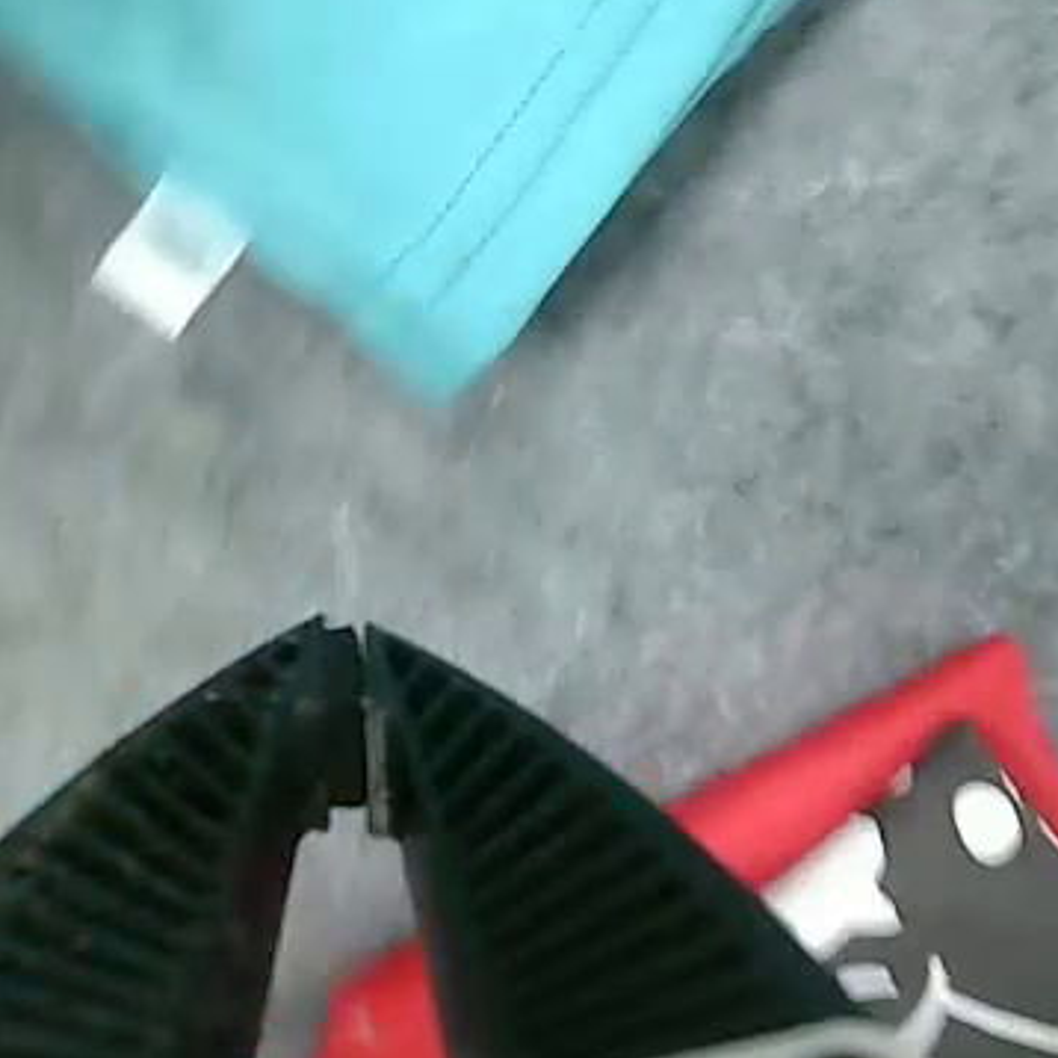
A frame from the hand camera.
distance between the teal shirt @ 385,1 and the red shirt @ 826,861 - 15 cm.
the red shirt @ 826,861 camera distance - 22 cm.
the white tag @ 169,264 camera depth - 20 cm.
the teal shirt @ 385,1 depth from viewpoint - 19 cm.
